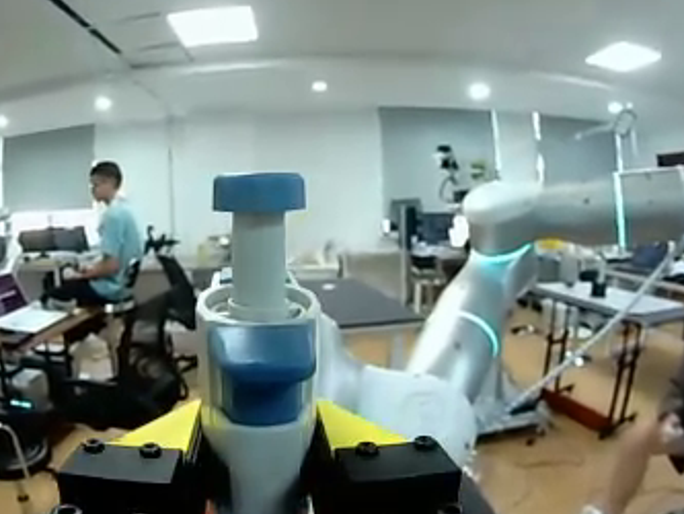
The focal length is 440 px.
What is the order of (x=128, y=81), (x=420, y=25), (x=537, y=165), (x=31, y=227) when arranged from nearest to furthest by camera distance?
1. (x=420, y=25)
2. (x=128, y=81)
3. (x=31, y=227)
4. (x=537, y=165)

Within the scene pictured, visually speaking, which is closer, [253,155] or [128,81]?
[128,81]

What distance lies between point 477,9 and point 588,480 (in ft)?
9.826

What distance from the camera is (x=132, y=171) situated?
500.3 cm

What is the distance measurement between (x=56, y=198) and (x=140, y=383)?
464.8 centimetres

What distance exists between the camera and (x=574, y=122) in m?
5.794

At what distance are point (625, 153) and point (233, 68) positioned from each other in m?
5.898

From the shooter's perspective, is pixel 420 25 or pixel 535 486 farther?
pixel 420 25

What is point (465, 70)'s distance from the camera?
393.2 centimetres

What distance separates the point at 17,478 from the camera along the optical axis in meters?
0.961

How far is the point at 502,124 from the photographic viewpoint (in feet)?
18.811

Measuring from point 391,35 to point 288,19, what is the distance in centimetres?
91.3

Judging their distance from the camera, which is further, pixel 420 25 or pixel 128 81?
pixel 128 81

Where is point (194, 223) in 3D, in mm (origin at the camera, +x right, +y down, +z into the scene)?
(-1812, -416, 5151)

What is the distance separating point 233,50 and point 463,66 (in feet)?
7.019

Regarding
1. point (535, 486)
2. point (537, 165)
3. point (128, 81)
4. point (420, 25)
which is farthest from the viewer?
point (537, 165)

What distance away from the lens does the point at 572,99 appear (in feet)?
15.918

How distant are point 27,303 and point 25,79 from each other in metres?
2.547

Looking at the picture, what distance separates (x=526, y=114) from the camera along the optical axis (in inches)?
227.32

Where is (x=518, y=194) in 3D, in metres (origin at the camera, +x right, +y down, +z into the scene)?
(0.257, -0.086, 0.588)

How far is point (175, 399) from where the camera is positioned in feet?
5.618

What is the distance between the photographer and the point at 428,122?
5545mm

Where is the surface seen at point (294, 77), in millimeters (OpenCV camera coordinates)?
(-414, -1758, 4008)
